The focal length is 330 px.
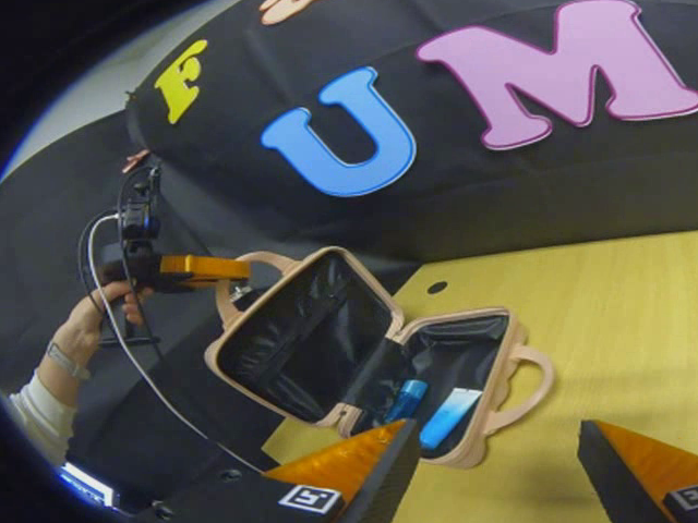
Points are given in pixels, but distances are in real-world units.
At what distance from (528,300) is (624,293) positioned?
0.176m

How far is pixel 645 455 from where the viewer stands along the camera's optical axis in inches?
2.25

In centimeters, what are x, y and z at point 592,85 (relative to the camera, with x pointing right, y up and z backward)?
(29.3, 32.3, -31.1)

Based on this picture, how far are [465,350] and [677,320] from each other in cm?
35.1

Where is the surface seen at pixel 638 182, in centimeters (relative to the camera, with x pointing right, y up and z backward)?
(43.8, 17.9, -36.8)

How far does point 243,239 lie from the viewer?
2.896ft

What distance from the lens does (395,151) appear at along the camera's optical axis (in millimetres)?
601

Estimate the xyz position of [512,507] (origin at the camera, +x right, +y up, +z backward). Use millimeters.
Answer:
(141, -294, -221)

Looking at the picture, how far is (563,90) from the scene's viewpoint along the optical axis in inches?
13.71

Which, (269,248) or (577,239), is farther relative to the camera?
(269,248)

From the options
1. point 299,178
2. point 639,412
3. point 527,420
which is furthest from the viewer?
point 299,178

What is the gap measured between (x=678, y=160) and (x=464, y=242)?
0.488 meters

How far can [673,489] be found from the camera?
3.3 cm

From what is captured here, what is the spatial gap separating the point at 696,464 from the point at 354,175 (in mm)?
719

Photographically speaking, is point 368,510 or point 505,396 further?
point 505,396

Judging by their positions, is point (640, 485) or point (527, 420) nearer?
point (640, 485)

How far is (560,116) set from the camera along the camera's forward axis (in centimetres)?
38.2

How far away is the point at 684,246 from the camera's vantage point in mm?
345

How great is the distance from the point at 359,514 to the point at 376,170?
2.159 ft

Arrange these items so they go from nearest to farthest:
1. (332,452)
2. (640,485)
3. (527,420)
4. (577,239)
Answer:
(640,485) < (332,452) < (527,420) < (577,239)

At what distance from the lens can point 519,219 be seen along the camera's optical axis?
0.572 metres

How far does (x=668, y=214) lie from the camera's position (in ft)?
1.186

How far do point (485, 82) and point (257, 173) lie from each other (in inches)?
22.61
